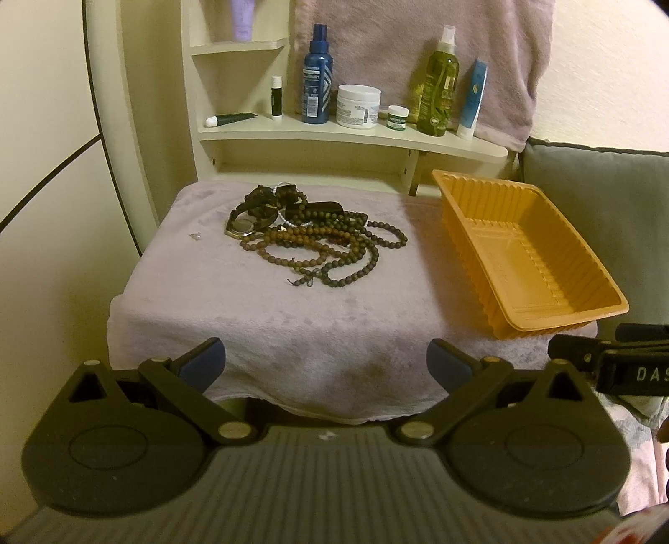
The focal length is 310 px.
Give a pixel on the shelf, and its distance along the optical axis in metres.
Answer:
[351,138], 0.411 metres

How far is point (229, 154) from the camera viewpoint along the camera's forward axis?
51.4 centimetres

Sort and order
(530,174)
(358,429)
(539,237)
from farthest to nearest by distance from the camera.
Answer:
(530,174), (539,237), (358,429)

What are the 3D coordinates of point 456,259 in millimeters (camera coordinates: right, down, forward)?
(165, -11, 379)

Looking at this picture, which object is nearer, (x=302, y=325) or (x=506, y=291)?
(x=302, y=325)

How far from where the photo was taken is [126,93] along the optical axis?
37.9 cm

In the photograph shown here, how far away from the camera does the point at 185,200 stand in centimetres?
42.4

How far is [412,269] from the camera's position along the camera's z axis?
36.0cm

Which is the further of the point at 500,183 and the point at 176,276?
the point at 500,183

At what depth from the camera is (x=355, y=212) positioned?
43.3 centimetres

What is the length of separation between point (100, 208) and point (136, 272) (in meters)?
0.254

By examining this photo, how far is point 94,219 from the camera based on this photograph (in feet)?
1.453

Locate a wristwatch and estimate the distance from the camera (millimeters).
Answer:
(241,226), 387 millimeters

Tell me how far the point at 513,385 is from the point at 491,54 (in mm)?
510

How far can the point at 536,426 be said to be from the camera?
0.171 feet

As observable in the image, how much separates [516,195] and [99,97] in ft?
2.319

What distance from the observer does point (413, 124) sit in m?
0.459

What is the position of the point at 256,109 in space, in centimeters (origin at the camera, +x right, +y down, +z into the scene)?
(-11.7, -25.8, 45.5)

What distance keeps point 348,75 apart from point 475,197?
26.5 cm
